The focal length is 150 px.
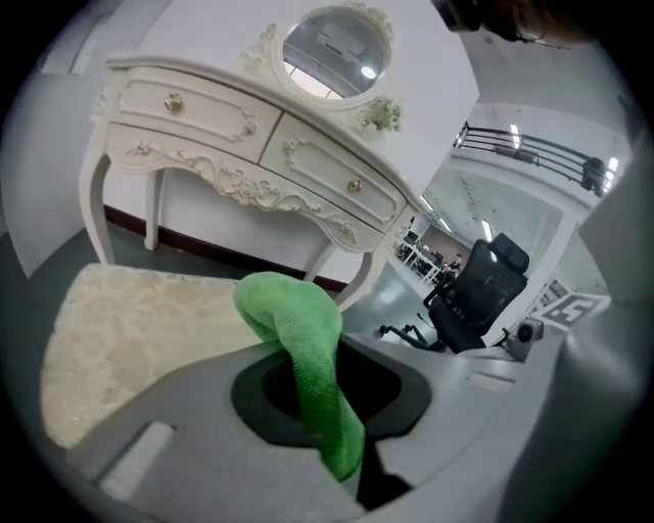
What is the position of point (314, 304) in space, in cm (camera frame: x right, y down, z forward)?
(-0.8, 2.9, 9.4)

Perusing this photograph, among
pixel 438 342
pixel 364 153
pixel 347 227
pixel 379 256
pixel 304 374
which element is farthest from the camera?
pixel 438 342

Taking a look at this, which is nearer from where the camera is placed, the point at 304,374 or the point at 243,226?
the point at 304,374

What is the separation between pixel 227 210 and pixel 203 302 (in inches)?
26.19

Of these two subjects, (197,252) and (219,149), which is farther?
(197,252)

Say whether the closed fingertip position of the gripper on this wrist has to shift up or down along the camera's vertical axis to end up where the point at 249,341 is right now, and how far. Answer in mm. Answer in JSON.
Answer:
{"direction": "down", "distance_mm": 61}

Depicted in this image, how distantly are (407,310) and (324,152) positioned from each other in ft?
6.18

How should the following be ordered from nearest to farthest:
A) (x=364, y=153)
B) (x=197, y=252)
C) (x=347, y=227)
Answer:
(x=364, y=153) < (x=347, y=227) < (x=197, y=252)

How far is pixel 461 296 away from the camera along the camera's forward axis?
877mm

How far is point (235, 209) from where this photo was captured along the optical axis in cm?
69.2

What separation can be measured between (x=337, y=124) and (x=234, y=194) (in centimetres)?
26.5

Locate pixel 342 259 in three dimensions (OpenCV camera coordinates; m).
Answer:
(0.109, 0.008, 1.078)

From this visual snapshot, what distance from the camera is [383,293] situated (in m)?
1.71

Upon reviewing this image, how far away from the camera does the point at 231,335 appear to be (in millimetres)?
175

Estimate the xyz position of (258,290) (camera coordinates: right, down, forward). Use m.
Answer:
(-0.044, 0.020, 0.091)

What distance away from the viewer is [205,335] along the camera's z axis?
15.4cm

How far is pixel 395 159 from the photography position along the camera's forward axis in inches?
29.88

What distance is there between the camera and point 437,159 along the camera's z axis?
853 millimetres

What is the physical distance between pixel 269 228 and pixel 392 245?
62.6 centimetres

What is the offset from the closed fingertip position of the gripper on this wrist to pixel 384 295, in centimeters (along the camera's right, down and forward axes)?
(64.7, 36.9, 156.6)

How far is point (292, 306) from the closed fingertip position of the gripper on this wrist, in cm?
4.4

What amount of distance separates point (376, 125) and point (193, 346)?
3.062 feet

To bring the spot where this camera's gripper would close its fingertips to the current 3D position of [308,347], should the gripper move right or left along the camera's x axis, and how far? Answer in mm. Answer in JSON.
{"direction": "left", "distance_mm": 18}

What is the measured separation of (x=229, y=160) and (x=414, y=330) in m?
1.59

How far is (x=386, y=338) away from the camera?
1.06 meters

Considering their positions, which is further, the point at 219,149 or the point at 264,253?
the point at 264,253

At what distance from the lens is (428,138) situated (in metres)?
0.73
